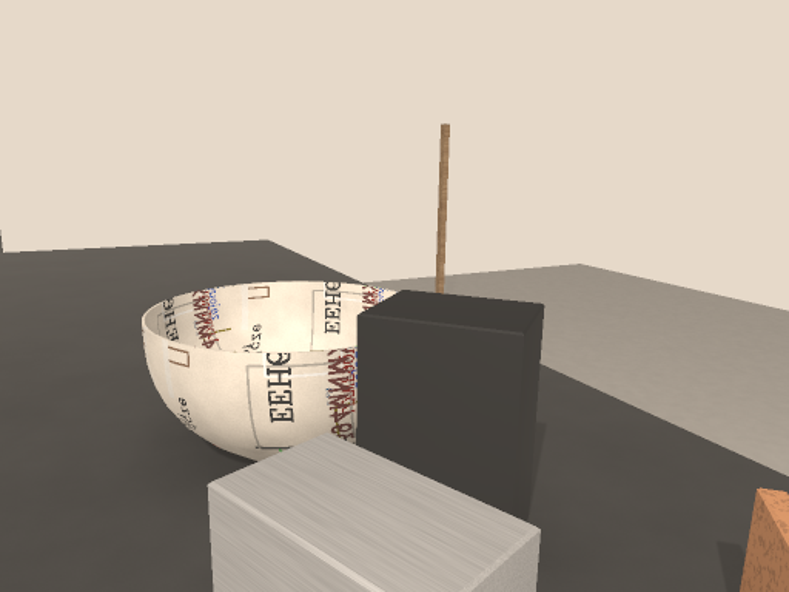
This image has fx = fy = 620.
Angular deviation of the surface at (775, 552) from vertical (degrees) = 0
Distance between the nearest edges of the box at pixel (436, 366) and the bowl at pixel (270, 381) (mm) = 6
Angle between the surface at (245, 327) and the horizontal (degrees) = 75
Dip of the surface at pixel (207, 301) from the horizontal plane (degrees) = 89
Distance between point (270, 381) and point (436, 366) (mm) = 79
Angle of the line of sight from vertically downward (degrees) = 77
